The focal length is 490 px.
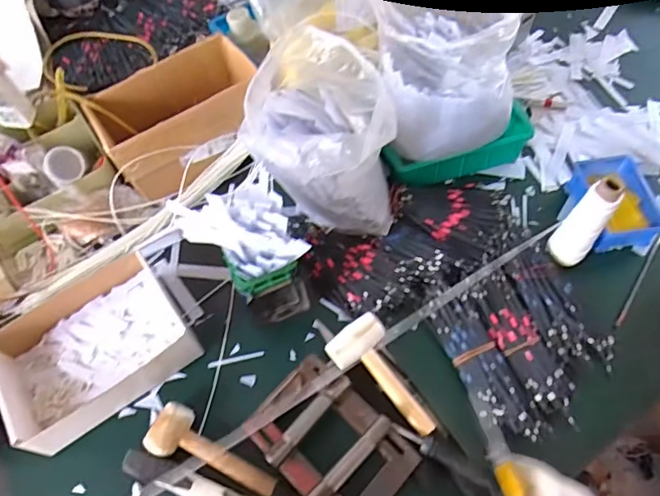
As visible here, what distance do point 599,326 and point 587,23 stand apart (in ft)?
2.35

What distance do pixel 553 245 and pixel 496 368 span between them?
225 mm

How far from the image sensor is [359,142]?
0.64 meters

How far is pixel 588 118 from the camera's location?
2.984ft

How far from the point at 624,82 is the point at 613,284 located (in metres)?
0.46

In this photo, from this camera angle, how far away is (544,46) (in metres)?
1.02

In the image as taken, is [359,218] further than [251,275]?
Yes

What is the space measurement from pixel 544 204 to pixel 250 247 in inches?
20.10

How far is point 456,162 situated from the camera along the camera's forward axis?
830mm

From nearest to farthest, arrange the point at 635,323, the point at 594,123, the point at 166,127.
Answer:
the point at 635,323, the point at 166,127, the point at 594,123

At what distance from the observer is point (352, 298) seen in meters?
0.74

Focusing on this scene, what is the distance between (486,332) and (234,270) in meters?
0.36

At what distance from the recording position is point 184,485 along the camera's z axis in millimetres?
610

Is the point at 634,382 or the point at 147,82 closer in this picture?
the point at 634,382

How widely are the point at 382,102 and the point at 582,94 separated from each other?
540mm

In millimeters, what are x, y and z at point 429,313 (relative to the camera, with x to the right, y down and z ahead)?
(146, 96, 719)

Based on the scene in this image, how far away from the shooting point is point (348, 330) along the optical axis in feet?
2.24

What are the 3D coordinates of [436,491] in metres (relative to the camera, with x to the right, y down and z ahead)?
(0.132, 0.299, 0.603)

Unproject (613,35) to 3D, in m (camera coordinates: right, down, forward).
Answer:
(0.596, -0.445, 1.029)

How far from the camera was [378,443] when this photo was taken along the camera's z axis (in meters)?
0.62

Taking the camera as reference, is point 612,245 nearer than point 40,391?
No

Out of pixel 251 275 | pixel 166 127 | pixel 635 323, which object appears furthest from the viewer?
pixel 166 127

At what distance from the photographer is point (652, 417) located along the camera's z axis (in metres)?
1.08
